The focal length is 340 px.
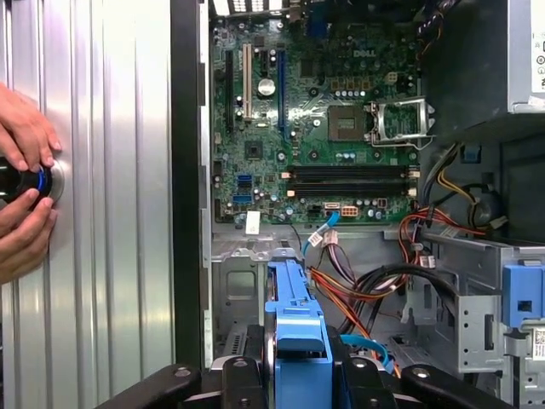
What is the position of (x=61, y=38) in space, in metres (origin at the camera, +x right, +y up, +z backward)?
(-0.262, 0.211, -0.413)

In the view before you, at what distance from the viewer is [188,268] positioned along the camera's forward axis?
0.809ft

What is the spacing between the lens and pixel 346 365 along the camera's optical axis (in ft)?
0.37

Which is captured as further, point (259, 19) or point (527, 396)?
point (259, 19)

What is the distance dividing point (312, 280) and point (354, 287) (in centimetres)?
4.8

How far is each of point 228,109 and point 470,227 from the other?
0.32m

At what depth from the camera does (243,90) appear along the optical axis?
0.39 metres

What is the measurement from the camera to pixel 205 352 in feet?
0.83

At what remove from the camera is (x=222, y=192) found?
403 mm

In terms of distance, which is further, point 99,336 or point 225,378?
point 99,336

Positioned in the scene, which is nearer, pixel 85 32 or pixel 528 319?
pixel 528 319

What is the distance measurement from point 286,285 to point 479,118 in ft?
0.81

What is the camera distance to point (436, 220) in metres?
0.37

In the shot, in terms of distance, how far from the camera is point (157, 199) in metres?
0.42

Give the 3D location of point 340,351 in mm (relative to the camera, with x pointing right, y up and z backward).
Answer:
(25, -53, -126)

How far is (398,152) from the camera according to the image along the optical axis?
1.331 feet

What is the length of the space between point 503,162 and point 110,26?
0.52 meters

